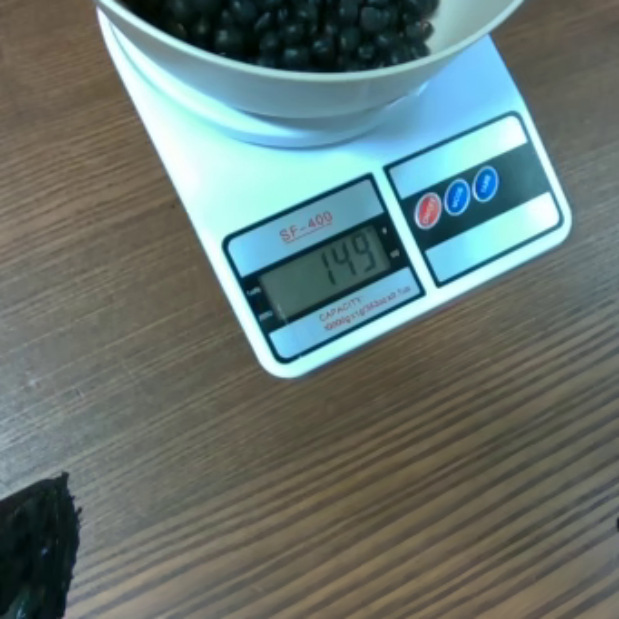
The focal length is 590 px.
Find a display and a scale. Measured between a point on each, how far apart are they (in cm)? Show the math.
Display: pixel (347, 262), depth: about 24.2 cm
Scale: pixel (367, 213), depth: about 24.3 cm
Offset in the image plane: about 2.2 cm
Depth offset = 24.3 - 24.2 = 0.1 cm
Total distance = sqrt(offset in the image plane^2 + depth offset^2) = sqrt(2.2^2 + 0.1^2) = 2.2 cm
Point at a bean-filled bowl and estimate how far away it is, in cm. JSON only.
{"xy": [298, 49], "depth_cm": 20.6}
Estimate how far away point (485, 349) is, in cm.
26.7
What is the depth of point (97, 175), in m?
0.246
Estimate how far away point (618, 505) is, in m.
0.271
